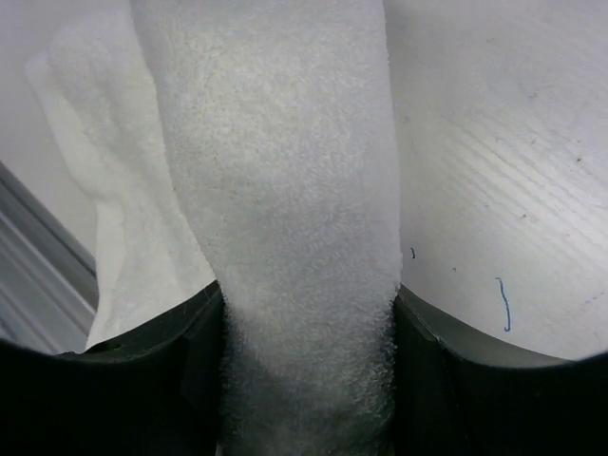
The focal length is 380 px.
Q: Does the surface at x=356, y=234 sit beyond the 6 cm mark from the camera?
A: yes
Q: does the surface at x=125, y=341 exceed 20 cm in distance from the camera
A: no
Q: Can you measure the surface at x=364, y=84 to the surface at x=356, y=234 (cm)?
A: roughly 4.5 cm
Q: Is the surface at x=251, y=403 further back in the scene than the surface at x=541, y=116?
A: no
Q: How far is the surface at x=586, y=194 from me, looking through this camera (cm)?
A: roughly 15.0 cm
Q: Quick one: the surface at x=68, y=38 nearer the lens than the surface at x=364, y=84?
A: no
